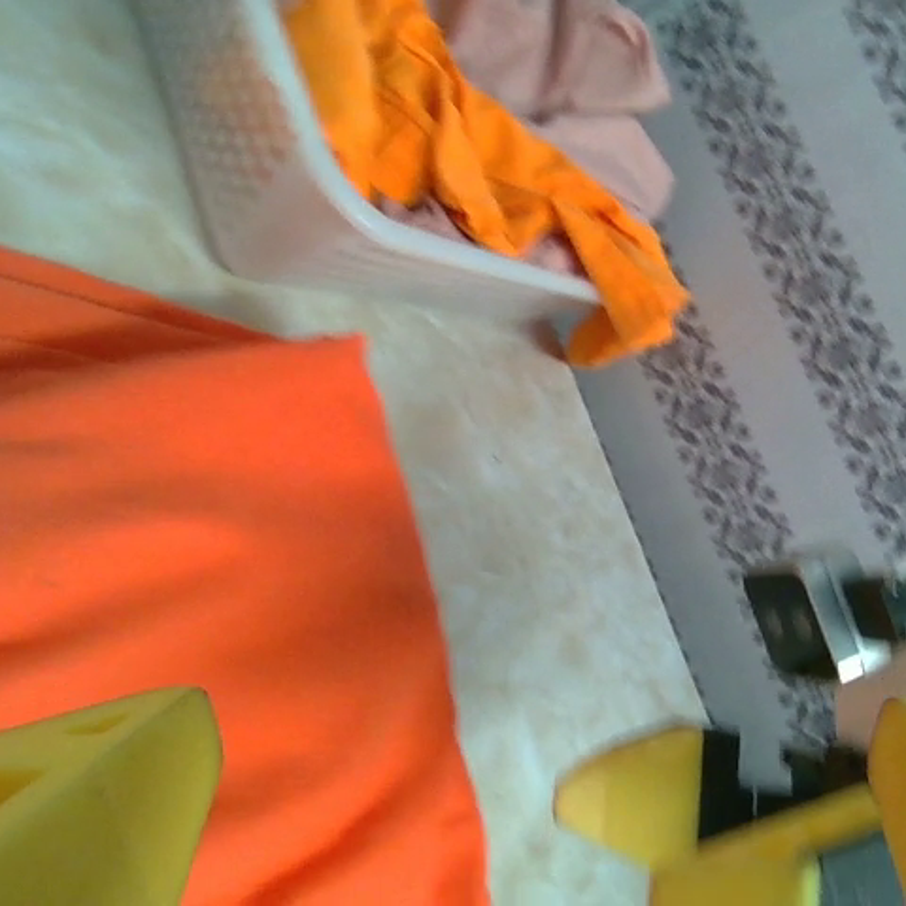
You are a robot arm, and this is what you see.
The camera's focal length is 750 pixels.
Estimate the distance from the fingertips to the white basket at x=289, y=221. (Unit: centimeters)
about 28 cm
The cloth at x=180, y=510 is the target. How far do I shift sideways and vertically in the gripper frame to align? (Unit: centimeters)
11 cm left / 4 cm down
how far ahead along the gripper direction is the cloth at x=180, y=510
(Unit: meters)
about 0.13 m
